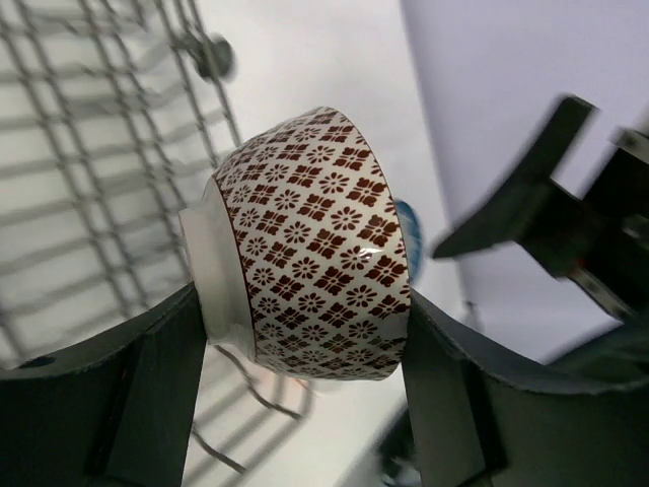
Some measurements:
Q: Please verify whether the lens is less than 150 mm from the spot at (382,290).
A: yes
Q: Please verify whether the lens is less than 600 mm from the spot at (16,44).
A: yes
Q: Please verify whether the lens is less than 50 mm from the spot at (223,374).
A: no
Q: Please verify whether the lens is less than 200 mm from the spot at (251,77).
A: no
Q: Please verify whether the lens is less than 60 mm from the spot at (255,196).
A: no
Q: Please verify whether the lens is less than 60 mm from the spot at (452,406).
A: yes
